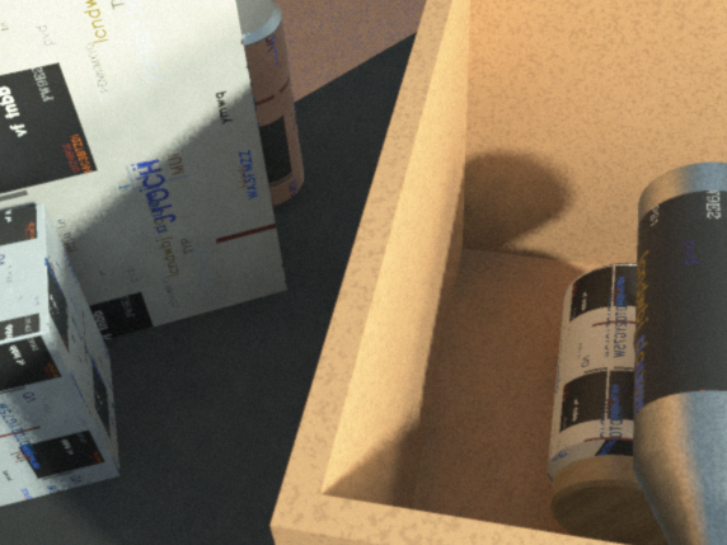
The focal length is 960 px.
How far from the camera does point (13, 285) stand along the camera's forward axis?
1.395 ft

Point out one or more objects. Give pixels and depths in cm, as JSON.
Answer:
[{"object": "bottle", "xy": [716, 363], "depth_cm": 33.4}, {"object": "box", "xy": [5, 355], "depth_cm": 41.2}]

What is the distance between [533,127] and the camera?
50.1 cm

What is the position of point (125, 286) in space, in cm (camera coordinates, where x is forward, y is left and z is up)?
(53.1, 13.0, -0.7)

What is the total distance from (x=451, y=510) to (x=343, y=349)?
0.746ft

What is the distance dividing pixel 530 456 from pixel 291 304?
0.548ft

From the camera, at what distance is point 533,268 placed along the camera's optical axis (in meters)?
0.572

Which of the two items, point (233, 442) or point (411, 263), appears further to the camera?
point (233, 442)

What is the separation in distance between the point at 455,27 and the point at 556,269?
8.22 inches

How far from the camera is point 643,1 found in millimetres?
430

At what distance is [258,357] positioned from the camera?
0.545 m

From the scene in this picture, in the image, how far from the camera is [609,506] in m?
0.424

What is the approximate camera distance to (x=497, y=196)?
0.545 meters

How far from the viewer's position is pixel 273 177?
597 mm

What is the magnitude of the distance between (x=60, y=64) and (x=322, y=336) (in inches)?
8.40

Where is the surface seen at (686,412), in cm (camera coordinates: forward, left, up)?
(32.9, -11.2, -4.8)
